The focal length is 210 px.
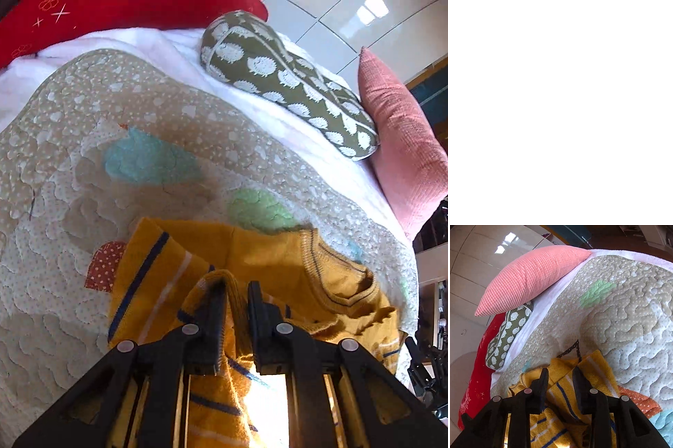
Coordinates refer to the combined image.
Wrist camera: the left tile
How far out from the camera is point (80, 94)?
0.157 meters

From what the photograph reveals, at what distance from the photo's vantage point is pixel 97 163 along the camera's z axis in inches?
6.17

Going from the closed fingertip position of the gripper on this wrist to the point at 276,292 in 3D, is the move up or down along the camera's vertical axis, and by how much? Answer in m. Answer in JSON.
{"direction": "down", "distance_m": 0.024}

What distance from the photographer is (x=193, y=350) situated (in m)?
0.070

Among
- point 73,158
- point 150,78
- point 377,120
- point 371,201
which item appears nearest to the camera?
point 73,158

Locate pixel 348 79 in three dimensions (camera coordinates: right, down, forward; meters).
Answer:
(1.045, -1.278, 1.271)

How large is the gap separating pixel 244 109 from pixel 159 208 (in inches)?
7.50

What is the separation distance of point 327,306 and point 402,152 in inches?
12.28

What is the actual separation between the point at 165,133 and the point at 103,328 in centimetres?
18.0

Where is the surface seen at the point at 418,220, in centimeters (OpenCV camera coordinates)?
(48.7, -1.6, 36.5)

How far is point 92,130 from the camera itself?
0.161 meters

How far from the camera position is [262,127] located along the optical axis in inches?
10.43

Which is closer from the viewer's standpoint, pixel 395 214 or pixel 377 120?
pixel 377 120

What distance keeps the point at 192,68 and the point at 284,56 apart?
0.490 ft

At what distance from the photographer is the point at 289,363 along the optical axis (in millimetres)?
60

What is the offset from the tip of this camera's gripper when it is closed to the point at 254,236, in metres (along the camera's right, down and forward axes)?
(0.019, -0.029, 0.058)

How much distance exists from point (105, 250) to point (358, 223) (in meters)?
0.366

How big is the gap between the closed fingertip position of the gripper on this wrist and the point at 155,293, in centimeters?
5.5

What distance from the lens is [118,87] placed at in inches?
7.07

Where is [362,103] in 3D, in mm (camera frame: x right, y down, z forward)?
(317, -288, 356)

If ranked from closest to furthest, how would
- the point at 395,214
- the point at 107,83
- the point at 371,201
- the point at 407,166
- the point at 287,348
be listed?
the point at 287,348 → the point at 107,83 → the point at 407,166 → the point at 371,201 → the point at 395,214

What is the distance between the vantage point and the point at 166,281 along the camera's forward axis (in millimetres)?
137

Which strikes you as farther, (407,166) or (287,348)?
(407,166)

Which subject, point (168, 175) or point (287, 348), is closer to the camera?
point (287, 348)

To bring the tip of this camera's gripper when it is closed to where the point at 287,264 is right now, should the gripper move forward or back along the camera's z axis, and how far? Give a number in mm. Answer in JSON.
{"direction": "forward", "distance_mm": 66}

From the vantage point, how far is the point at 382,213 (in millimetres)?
400
